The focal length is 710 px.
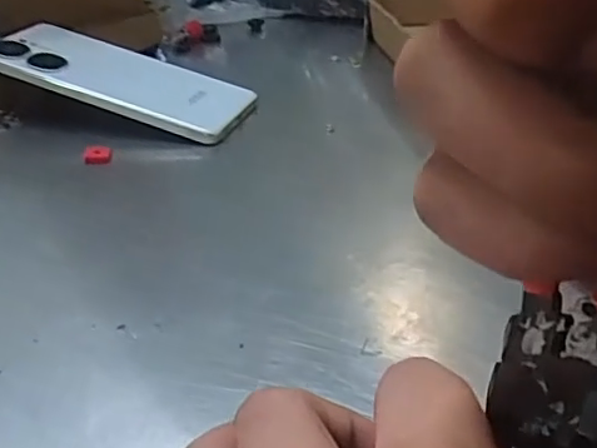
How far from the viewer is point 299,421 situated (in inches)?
6.59

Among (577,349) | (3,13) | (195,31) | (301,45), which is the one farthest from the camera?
(301,45)

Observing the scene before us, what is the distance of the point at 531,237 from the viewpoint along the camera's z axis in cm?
12.1

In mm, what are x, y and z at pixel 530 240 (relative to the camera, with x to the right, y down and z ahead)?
(39, 3, 121)

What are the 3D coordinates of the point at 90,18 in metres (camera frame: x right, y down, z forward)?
(-0.160, -0.158, 0.548)

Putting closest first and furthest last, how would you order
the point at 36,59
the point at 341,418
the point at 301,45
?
the point at 341,418 → the point at 36,59 → the point at 301,45

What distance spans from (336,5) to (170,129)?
29.6 centimetres

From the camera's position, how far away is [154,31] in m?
0.567

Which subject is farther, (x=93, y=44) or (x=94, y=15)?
(x=94, y=15)

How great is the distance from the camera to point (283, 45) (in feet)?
2.162

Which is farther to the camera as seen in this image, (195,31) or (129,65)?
(195,31)

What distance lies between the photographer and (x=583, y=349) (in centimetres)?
14.4

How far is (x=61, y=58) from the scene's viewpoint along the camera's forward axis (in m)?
0.445

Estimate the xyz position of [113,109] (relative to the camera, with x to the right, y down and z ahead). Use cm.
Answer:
(-10.9, -6.7, 42.0)

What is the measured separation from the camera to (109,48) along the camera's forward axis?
1.564 ft

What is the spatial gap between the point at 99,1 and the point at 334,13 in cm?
21.6

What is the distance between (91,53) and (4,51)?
5.4 cm

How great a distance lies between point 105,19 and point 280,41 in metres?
0.171

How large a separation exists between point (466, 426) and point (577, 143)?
66 mm

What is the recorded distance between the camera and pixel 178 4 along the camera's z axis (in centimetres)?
60.9

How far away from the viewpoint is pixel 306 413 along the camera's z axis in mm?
171

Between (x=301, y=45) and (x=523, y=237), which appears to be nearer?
(x=523, y=237)

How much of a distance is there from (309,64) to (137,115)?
10.96 inches
